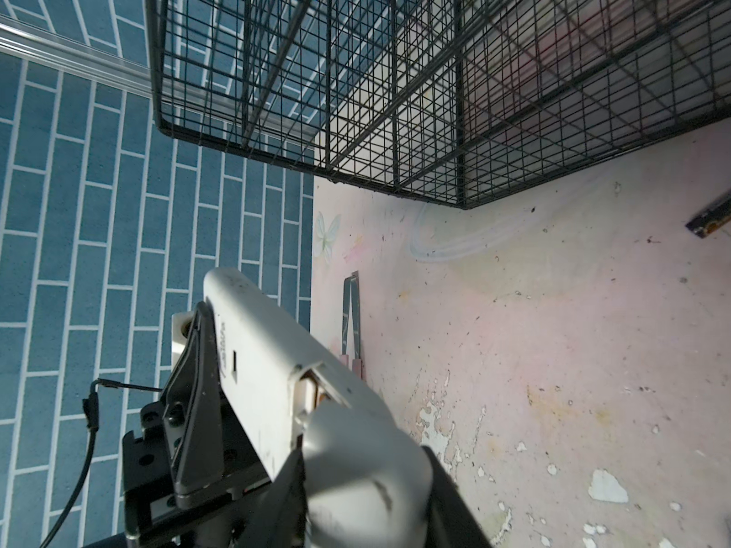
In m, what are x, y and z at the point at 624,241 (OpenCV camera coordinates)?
(0.161, -0.019, 0.198)

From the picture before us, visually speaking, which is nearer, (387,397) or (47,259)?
(387,397)

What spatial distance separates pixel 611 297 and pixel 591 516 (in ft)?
0.432

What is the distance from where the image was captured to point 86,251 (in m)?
0.481

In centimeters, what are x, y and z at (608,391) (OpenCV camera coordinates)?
(15.3, 6.9, 19.6)

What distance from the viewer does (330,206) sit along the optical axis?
56.6 centimetres

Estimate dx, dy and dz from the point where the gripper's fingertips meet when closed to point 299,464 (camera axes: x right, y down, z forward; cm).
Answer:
(-1.4, -0.6, -1.1)

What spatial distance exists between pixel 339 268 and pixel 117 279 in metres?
0.366

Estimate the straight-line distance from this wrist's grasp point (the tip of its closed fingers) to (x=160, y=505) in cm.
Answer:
11.8

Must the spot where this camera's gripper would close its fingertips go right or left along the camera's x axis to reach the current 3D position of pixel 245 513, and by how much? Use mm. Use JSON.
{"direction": "left", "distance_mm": 58}

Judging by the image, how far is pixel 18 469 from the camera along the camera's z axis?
410mm

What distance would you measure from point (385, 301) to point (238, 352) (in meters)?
0.292

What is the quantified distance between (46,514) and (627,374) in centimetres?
71.3

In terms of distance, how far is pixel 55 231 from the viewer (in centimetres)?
46.4

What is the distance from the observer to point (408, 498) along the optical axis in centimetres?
6.7

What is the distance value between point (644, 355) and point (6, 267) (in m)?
0.726

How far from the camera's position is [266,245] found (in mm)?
639

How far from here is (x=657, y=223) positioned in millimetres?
186

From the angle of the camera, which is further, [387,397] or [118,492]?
[118,492]

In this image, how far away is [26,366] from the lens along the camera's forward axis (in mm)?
428

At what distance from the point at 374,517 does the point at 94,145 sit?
0.675 metres

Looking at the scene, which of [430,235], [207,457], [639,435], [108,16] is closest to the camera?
[207,457]

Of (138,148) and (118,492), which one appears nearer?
(118,492)

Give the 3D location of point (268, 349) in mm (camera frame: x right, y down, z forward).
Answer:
(-31, 23, 98)

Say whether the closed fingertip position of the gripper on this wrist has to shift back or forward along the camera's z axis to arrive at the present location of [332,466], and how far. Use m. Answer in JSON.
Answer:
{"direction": "back", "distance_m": 0.021}

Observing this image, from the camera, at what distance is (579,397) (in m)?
0.209

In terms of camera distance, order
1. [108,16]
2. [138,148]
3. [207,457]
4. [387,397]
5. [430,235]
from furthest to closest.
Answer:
[138,148] → [108,16] → [387,397] → [430,235] → [207,457]
